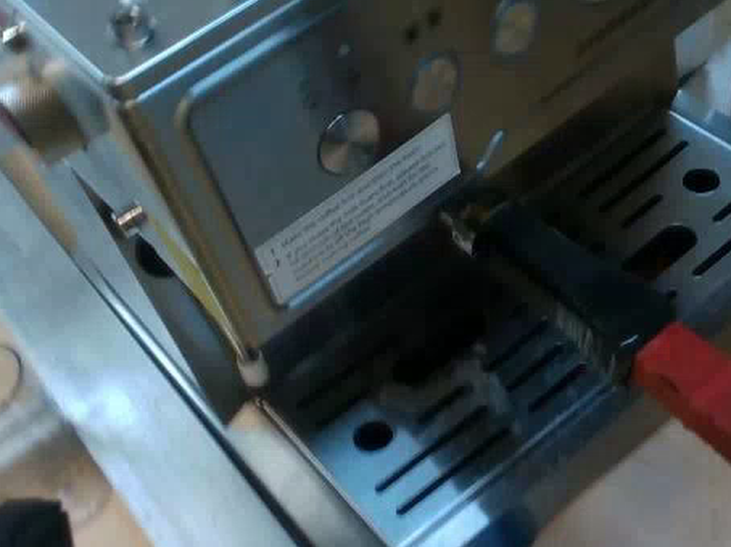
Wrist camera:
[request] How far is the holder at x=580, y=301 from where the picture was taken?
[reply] 30.5cm
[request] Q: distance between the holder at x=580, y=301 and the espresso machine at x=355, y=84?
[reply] 10.4cm
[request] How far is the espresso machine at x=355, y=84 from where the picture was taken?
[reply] 25.4cm
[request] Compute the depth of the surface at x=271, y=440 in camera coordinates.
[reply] 46.5cm
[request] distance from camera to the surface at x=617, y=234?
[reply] 50.0cm
